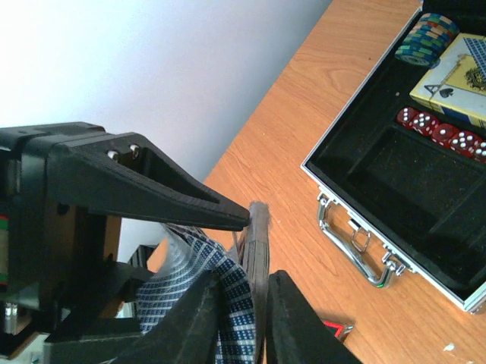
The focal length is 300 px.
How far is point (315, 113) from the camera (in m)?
0.409
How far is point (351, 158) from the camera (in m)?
0.316
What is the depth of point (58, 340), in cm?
12.1
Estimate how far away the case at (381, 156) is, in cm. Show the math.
Physical size ~ 14.6 cm
Opposite edges: (307, 156), (462, 156)
Size in the image = 462 - 307 = 155 px
Depth = focal length * physical size / size in the image = 300 * 14.6 / 155 = 28.3 cm
